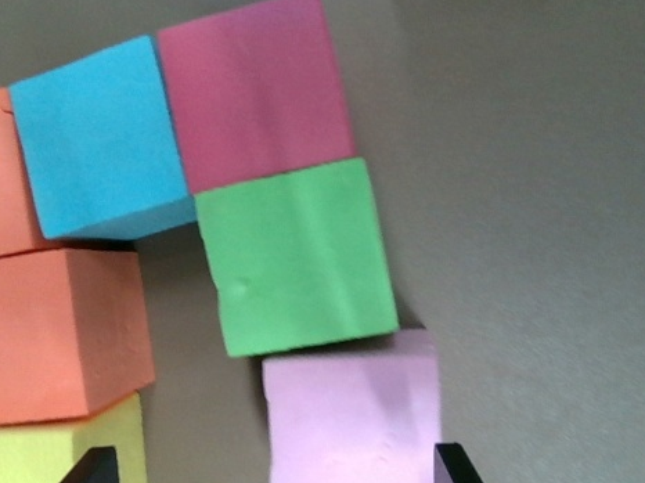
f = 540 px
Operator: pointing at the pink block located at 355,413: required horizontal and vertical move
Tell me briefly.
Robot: Approximately 2.5 cm to the right and 0.6 cm up.
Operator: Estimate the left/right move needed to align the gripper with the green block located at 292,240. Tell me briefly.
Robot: Close to 0.4 cm to the right.
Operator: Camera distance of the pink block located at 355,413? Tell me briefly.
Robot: Close to 17.8 cm.
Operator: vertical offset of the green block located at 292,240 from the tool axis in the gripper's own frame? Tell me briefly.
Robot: Moving 6.3 cm up aligns it.
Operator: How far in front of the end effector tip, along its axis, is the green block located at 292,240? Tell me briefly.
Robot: The green block located at 292,240 is 2.5 cm ahead.
